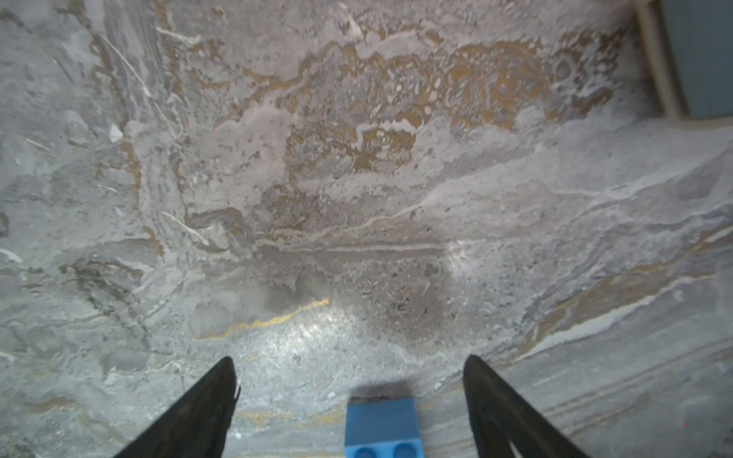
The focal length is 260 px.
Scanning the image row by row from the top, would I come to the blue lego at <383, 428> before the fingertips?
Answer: no
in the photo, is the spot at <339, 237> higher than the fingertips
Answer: yes
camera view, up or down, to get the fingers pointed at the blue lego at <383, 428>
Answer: down
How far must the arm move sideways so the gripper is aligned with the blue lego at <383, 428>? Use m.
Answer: 0.013 to the right
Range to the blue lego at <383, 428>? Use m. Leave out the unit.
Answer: 0.109
